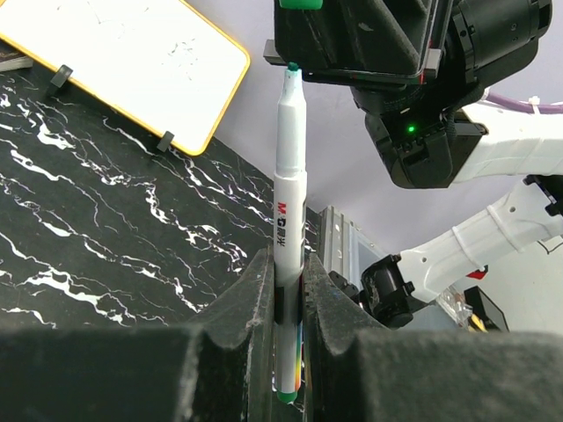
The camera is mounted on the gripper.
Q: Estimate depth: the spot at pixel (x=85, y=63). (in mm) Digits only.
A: 505
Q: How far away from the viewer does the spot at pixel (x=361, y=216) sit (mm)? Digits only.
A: 813
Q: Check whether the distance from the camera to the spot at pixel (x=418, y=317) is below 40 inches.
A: yes
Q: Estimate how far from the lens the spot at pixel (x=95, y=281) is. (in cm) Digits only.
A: 38.1
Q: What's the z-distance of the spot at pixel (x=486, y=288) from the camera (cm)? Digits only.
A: 276.8
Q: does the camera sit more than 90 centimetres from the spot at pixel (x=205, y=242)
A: no
